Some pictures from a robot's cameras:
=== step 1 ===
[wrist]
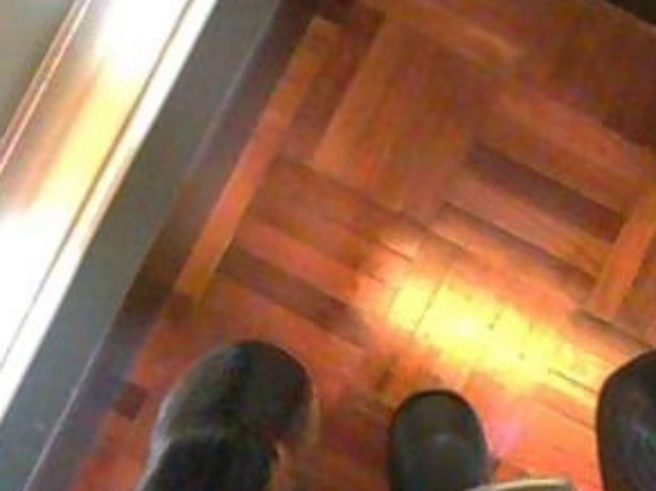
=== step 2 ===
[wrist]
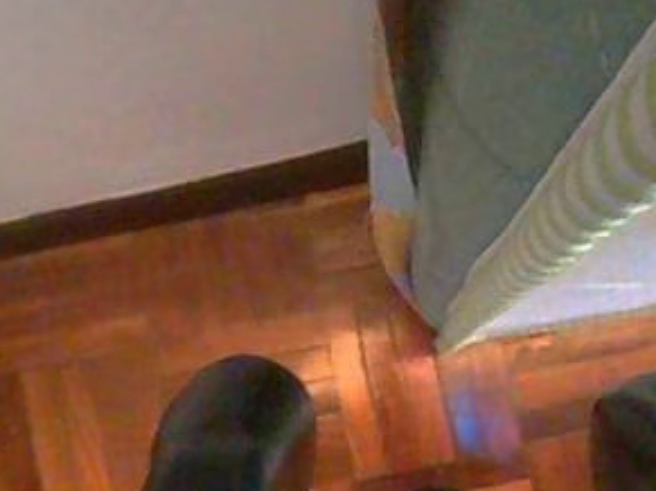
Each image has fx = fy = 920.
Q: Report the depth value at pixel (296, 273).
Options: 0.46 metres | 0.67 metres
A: 0.67 metres
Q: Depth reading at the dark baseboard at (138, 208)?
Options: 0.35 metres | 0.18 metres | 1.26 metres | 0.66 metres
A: 0.66 metres
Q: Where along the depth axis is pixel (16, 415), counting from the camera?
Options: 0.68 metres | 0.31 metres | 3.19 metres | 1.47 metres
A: 0.68 metres
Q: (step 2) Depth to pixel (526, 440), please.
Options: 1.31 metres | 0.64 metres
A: 0.64 metres
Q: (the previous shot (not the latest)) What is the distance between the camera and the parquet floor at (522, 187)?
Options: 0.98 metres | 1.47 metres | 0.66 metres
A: 0.66 metres
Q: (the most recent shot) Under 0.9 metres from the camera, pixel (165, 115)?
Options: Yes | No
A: Yes
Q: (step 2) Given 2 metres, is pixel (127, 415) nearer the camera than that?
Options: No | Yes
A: Yes
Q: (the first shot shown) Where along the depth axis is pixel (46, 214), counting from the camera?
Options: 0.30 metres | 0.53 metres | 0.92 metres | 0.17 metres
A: 0.53 metres
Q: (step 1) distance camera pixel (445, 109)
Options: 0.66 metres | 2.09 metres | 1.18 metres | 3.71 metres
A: 0.66 metres
